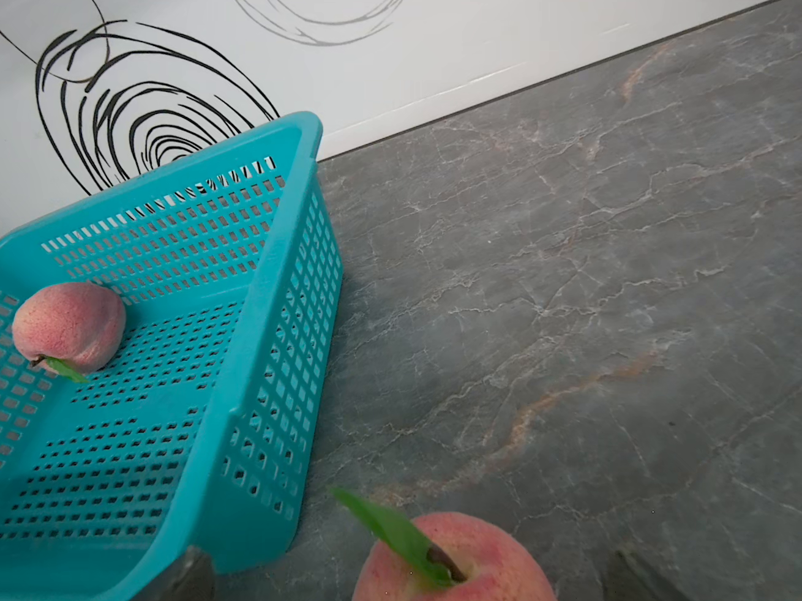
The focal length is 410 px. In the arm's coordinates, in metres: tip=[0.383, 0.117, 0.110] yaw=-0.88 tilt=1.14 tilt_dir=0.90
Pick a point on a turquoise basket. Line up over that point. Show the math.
Turquoise basket: pixel (24, 491)
Spot straight below the gripper: (482, 551)
Offset right in the picture ~ -0.375 m
Offset up in the picture ~ 0.050 m
Picture right, in the arm's axes = (cos(yaw), sin(yaw)) = (cos(-0.88), sin(-0.88)) = (0.637, -0.771)
Picture up, in the arm's axes = (-sin(yaw), cos(yaw)) = (0.771, 0.637)
Move = offset right * picture right + offset up * picture up = -0.375 * (0.637, -0.771) + 0.050 * (0.771, 0.637) = (-0.200, 0.321) m
Goal = tip + move = (0.383, 0.117) + (-0.200, 0.321) = (0.183, 0.438) m
Length of the move = sqrt((-0.200)**2 + 0.321**2) = 0.378 m
Lined up to begin with (within 0.02 m)? 0.378 >= 0.02, so no
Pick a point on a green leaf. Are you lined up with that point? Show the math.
Green leaf: pixel (56, 363)
Spot straight below the gripper: (482, 551)
Offset right in the picture ~ -0.346 m
Offset up in the picture ~ 0.133 m
Picture right, in the arm's axes = (cos(yaw), sin(yaw)) = (cos(-0.88), sin(-0.88)) = (0.637, -0.771)
Picture up, in the arm's axes = (-sin(yaw), cos(yaw)) = (0.771, 0.637)
Move = offset right * picture right + offset up * picture up = -0.346 * (0.637, -0.771) + 0.133 * (0.771, 0.637) = (-0.118, 0.351) m
Goal = tip + move = (0.383, 0.117) + (-0.118, 0.351) = (0.265, 0.468) m
Length of the move = sqrt((-0.118)**2 + 0.351**2) = 0.370 m
Lined up (within 0.02 m)? 0.370 >= 0.02, so no
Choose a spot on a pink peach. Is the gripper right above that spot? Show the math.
Pink peach: pixel (68, 322)
Spot straight below the gripper: (482, 551)
Offset right in the picture ~ -0.327 m
Offset up in the picture ~ 0.156 m
Picture right, in the arm's axes = (cos(yaw), sin(yaw)) = (cos(-0.88), sin(-0.88)) = (0.637, -0.771)
Picture up, in the arm's axes = (-sin(yaw), cos(yaw)) = (0.771, 0.637)
Move = offset right * picture right + offset up * picture up = -0.327 * (0.637, -0.771) + 0.156 * (0.771, 0.637) = (-0.088, 0.351) m
Goal = tip + move = (0.383, 0.117) + (-0.088, 0.351) = (0.295, 0.468) m
Length of the move = sqrt((-0.088)**2 + 0.351**2) = 0.362 m
Lined up (within 0.02 m)? 0.362 >= 0.02, so no
